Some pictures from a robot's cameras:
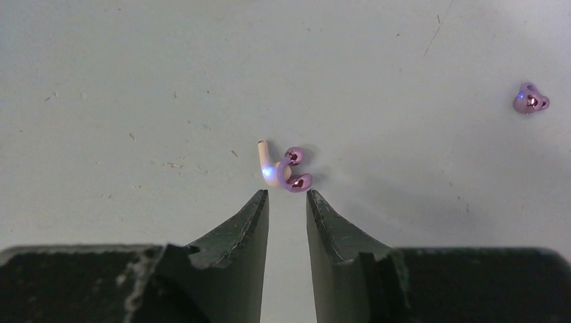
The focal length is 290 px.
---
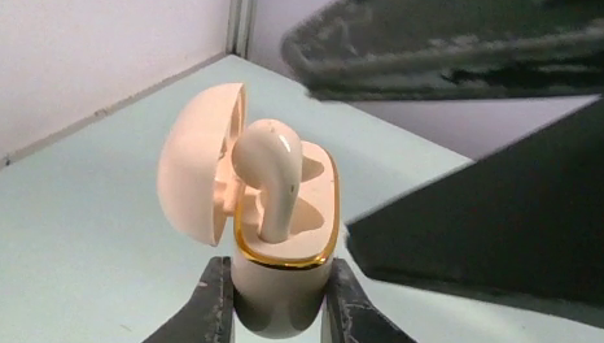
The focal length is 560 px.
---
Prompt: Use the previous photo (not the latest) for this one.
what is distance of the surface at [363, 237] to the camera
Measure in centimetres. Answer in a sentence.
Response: The estimated depth of the surface at [363, 237] from the camera is 8.6 cm.

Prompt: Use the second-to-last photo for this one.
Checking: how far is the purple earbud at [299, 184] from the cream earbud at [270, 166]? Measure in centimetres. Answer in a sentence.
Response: The 3D distance between the purple earbud at [299, 184] and the cream earbud at [270, 166] comes to 2.2 cm.

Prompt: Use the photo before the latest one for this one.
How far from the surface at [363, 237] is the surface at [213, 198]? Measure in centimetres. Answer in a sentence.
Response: The vector from the surface at [213, 198] to the surface at [363, 237] has a length of 12.7 cm.

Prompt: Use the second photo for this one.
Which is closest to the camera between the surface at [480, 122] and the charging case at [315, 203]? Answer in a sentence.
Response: Between the surface at [480, 122] and the charging case at [315, 203], the one more in the foreground is the charging case at [315, 203].

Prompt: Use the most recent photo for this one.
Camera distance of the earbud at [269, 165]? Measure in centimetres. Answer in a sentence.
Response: From the lens, the earbud at [269, 165] is about 10.7 cm away.

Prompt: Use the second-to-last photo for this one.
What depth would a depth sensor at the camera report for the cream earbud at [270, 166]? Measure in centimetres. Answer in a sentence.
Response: The camera sees the cream earbud at [270, 166] at a depth of 18.8 cm.

